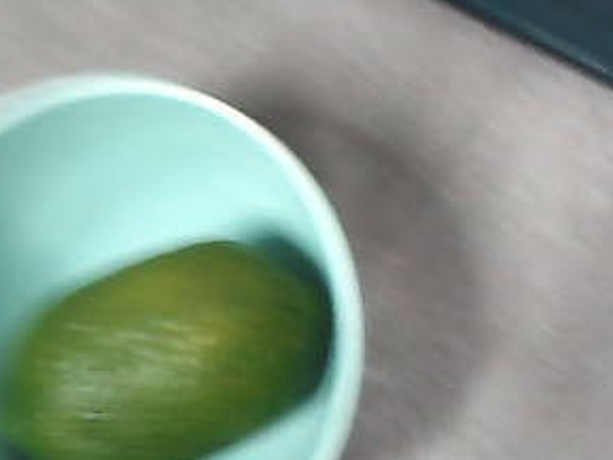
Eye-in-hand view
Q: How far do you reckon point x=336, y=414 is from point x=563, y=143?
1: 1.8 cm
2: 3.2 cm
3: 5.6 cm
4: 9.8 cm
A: 4: 9.8 cm
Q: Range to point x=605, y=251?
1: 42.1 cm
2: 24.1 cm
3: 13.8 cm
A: 2: 24.1 cm
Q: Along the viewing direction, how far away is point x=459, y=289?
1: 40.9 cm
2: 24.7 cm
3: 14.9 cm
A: 2: 24.7 cm
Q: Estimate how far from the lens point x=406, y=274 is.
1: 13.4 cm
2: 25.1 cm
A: 2: 25.1 cm
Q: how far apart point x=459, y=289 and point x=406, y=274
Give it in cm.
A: 1.4 cm
